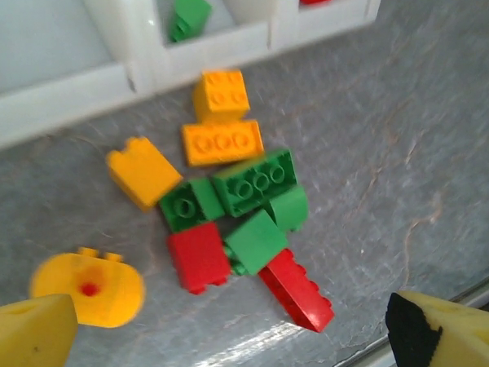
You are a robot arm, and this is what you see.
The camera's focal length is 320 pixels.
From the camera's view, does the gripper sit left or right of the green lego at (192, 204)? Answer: right
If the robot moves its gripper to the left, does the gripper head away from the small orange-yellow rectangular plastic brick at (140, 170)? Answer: nope
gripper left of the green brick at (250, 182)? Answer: yep
